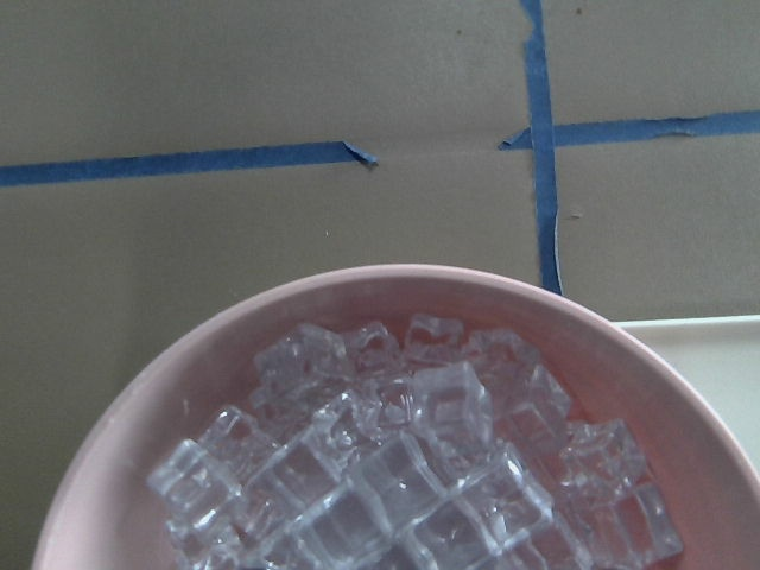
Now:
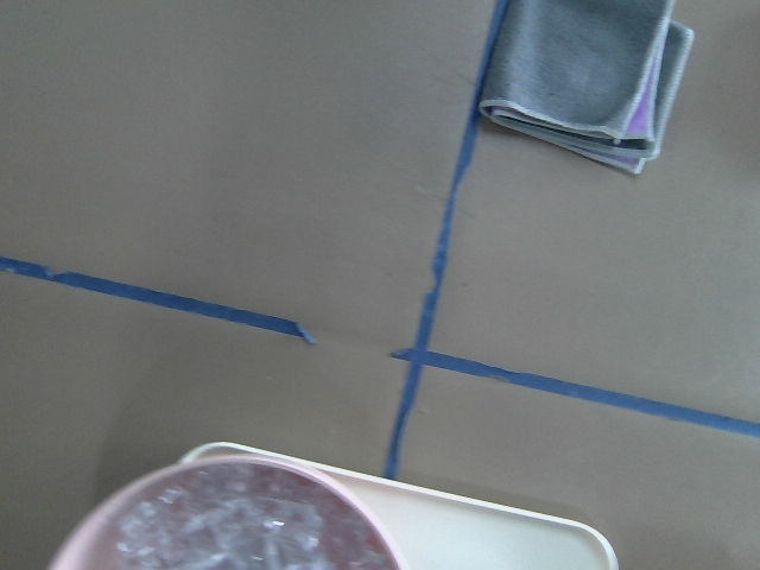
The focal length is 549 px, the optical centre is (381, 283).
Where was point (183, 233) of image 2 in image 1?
[142, 64]
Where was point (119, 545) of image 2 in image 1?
[152, 523]
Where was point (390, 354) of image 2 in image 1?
[498, 146]
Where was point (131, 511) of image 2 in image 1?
[153, 456]
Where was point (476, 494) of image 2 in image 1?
[700, 318]
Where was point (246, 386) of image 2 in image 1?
[295, 256]
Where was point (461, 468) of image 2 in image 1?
[662, 285]
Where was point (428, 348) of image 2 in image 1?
[554, 121]
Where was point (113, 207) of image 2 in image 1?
[35, 59]
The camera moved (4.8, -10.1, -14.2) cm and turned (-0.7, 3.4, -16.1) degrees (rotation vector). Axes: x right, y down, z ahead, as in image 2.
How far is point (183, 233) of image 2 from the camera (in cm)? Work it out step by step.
Same point in image 1: (142, 64)
Lens distortion: small
Without the rotation = (142, 64) rotated by (0.7, -3.4, 16.1) degrees = (175, -13)
Shift in y = -13 - 233 = -246 px
Pixels from centre = -13 - 283 = -296 px
Depth = (focal length * move down - pixels from centre * move ahead) / shift = (549 * (-10.1) - (-296) * (-14.2)) / (-246) = (-5544.9 - 4203.2) / (-246) = -9748.1 / (-246) = 39.6 cm
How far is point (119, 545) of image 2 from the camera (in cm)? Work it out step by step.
Same point in image 1: (152, 523)
Lens distortion: small
Without the rotation = (152, 523) rotated by (0.7, -3.4, 16.1) degrees = (55, 443)
Shift in y = 443 - 545 = -102 px
Pixels from centre = 443 - 283 = 160 px
Depth = (focal length * move down - pixels from centre * move ahead) / shift = (549 * (-10.1) - 160 * (-14.2)) / (-102) = (-5544.9 - (-2272)) / (-102) = -3272.9 / (-102) = 32.1 cm
